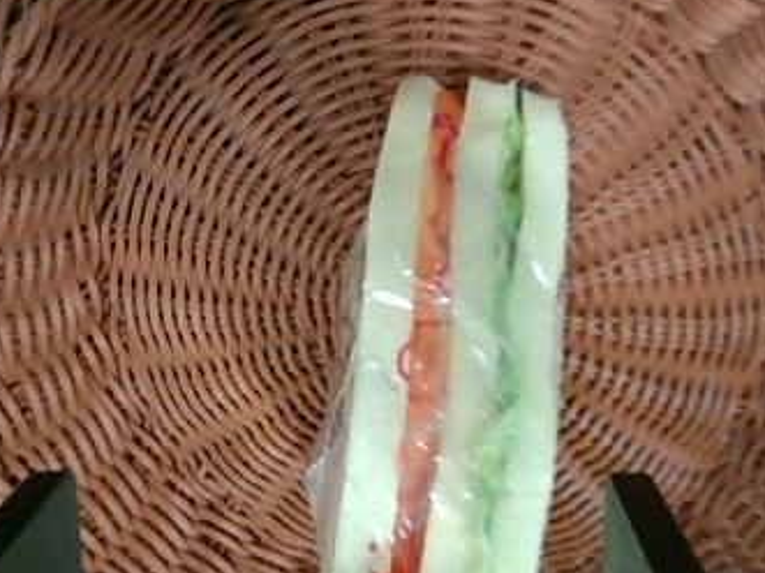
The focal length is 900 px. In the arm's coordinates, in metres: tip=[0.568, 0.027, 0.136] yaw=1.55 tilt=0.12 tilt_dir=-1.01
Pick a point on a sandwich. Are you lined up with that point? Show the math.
Sandwich: at (444, 407)
Spot straight below the gripper: (379, 388)
Error right in the picture ≈ 0.015 m
Error up in the picture ≈ -0.005 m
Picture right, in the arm's axes = (cos(yaw), sin(yaw)) = (cos(1.55), sin(1.55)) = (0.021, 1.000)
Picture up, in the arm's axes = (-sin(yaw), cos(yaw)) = (-1.000, 0.021)
Move = error right · picture right + error up · picture up = 0.015 · (0.021, 1.000) + (-0.005) · (-1.000, 0.021) = (0.005, 0.015) m
Target = tip + move = (0.568, 0.027) + (0.005, 0.015) = (0.573, 0.042) m
Distance to move = √(0.005² + 0.015²) = 0.016 m
Lined up (within 0.02 m)? 0.016 < 0.02, so yes
